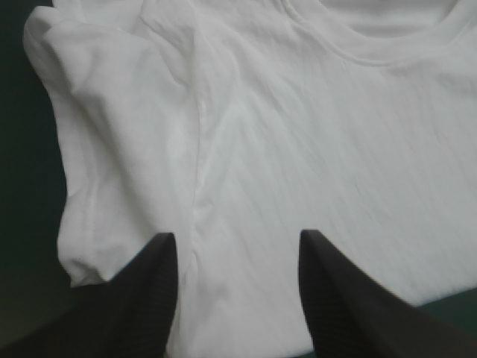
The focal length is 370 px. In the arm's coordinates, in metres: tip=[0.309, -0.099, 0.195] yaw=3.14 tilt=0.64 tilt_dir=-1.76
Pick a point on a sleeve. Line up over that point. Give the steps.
Sleeve: at (120, 86)
Where the gripper would land: (213, 260)
Gap right in the picture ≈ -0.056 m
Gap up in the picture ≈ 0.100 m
Picture right, in the arm's axes = (cos(yaw), sin(yaw)) = (cos(3.14), sin(3.14)) = (-1.000, 0.002)
Picture up, in the arm's axes = (-sin(yaw), cos(yaw)) = (-0.002, -1.000)
Move = gap right × picture right + gap up × picture up = -0.056 × (-1.000, 0.002) + 0.100 × (-0.002, -1.000) = (0.056, -0.100) m
New position = tip + move = (0.309, -0.099) + (0.056, -0.100) = (0.365, -0.199) m
Length of the move = √(0.056² + (-0.100)²) = 0.115 m
Lined up already (within 0.02 m)? 0.115 ≥ 0.02, so no
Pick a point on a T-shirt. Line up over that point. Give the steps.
T-shirt: at (232, 126)
Where the gripper would land: (213, 260)
Gap right in the picture ≈ 0.016 m
Gap up in the picture ≈ 0.093 m
Picture right, in the arm's axes = (cos(yaw), sin(yaw)) = (cos(3.14), sin(3.14)) = (-1.000, 0.002)
Picture up, in the arm's axes = (-sin(yaw), cos(yaw)) = (-0.002, -1.000)
Move = gap right × picture right + gap up × picture up = 0.016 × (-1.000, 0.002) + 0.093 × (-0.002, -1.000) = (-0.016, -0.093) m
New position = tip + move = (0.309, -0.099) + (-0.016, -0.093) = (0.293, -0.192) m
Length of the move = √((-0.016)² + (-0.093)²) = 0.094 m
Lined up already (within 0.02 m)? 0.094 ≥ 0.02, so no
